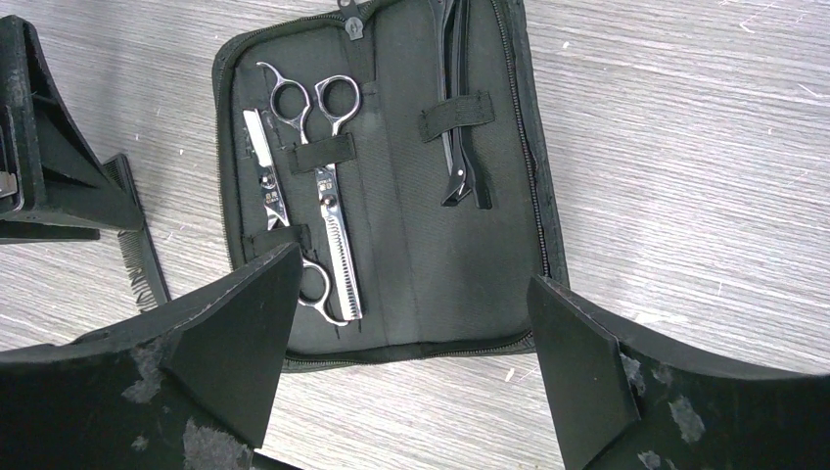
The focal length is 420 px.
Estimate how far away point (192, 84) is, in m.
0.28
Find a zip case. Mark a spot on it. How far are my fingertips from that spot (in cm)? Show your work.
Where the fingertips would meet: pixel (408, 284), depth ≈ 14.9 cm
Zip case: pixel (407, 196), depth ≈ 24.7 cm
Ahead = object depth - fingertip depth = 24.7 - 14.9 = 9.8 cm
Right of the fingertips ≈ -0.3 cm
Down from the fingertips ≈ -4.0 cm
Distance = sqrt(ahead^2 + right^2 + down^2) = sqrt(9.8^2 + (-0.3)^2 + (-4.0)^2) = 10.6 cm
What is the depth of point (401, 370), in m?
0.26
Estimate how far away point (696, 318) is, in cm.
23.3
